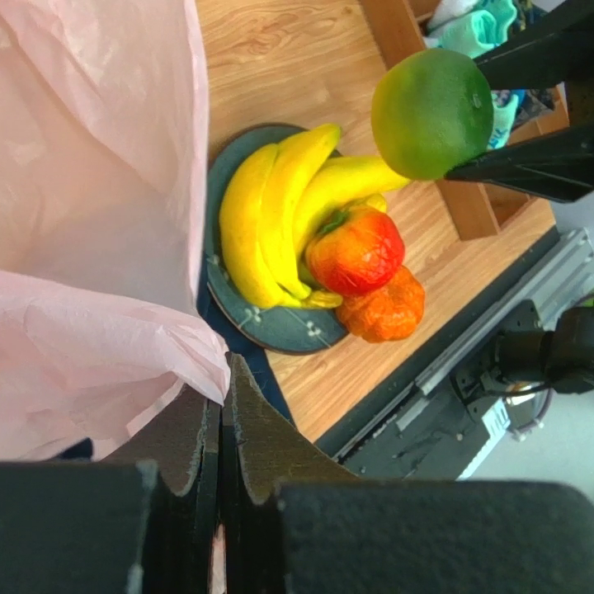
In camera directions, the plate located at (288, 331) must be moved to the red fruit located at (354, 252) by 4.1 cm to the right, 6.3 cm up and 7.4 cm back.
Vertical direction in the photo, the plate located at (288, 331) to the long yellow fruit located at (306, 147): up.
